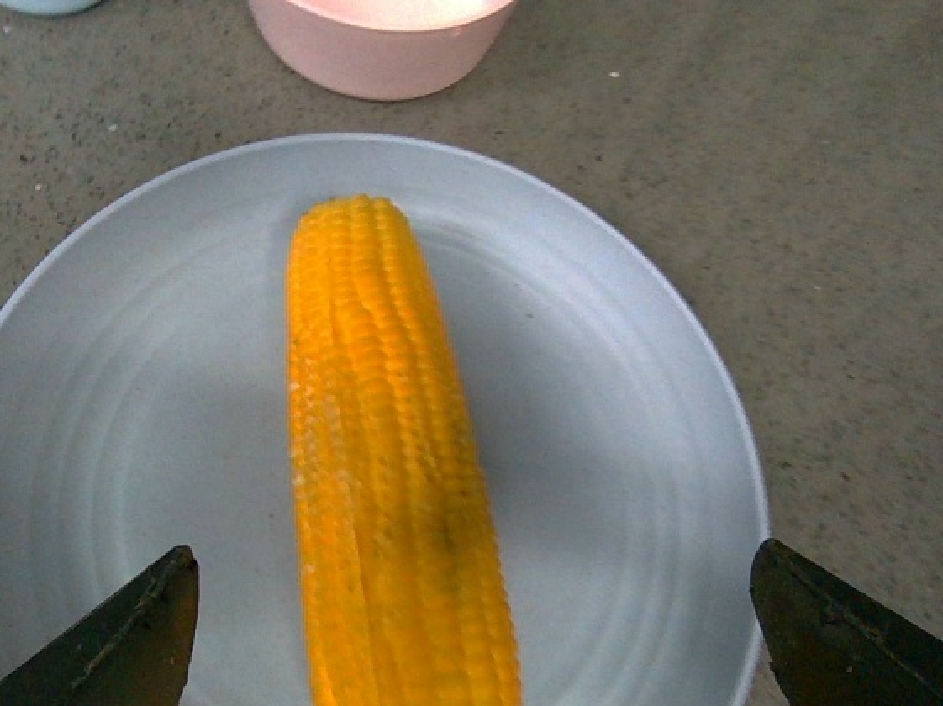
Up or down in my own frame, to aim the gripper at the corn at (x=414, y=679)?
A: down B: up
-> A
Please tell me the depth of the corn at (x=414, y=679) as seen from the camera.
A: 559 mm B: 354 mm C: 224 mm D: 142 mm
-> D
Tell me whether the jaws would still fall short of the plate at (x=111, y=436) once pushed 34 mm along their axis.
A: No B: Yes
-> B
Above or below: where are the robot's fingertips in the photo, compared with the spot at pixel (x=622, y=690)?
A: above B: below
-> A
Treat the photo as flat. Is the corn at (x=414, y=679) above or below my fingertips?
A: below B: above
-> A
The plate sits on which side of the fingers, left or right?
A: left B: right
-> A
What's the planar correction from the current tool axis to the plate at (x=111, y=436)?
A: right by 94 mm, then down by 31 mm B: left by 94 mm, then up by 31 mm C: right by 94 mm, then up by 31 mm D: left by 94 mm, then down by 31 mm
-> D
